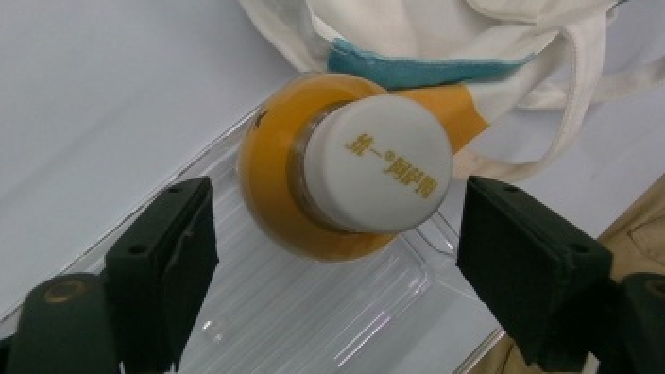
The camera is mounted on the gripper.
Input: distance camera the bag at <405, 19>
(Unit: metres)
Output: Roughly 0.192 m from the viewpoint.
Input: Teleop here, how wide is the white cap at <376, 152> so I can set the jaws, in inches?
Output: Roughly 1.2 in.
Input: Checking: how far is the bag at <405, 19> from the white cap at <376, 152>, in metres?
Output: My estimate is 0.131 m.
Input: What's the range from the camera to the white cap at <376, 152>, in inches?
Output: I'd say 3.4 in.
